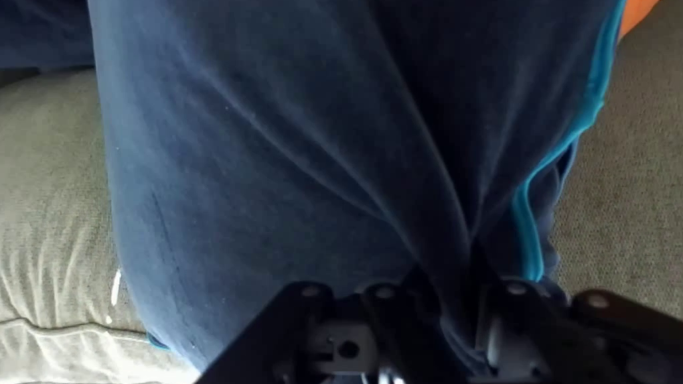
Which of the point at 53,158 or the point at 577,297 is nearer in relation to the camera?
the point at 577,297

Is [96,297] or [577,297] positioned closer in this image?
[577,297]

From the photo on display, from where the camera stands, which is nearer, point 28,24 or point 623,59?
point 623,59

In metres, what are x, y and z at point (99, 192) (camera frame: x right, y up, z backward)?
(-0.263, 0.000, -0.547)

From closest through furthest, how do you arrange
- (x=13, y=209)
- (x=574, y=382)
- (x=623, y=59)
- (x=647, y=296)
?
(x=574, y=382), (x=647, y=296), (x=623, y=59), (x=13, y=209)

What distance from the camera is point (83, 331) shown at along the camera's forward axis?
540 millimetres

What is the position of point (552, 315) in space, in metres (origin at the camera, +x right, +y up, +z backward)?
(0.048, -0.028, -0.110)

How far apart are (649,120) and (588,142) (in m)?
0.06

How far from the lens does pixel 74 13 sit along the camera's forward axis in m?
0.66

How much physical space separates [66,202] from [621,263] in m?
0.56

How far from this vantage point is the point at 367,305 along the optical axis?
0.389ft

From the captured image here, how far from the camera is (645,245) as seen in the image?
405 millimetres

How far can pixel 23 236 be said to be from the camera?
0.55 meters

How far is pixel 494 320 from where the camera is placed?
0.406ft

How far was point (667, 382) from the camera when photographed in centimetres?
10.0

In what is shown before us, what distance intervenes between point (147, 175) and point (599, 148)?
411 millimetres

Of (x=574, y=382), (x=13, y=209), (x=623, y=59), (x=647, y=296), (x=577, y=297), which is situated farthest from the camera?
(x=13, y=209)

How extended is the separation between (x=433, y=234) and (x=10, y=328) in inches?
24.15

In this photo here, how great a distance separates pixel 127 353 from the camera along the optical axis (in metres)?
0.54

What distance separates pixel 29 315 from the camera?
560 mm

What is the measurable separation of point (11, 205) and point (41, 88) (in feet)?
0.70

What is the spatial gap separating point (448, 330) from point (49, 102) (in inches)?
28.06

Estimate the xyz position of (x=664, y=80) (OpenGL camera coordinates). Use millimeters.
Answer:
(328, 113, -490)
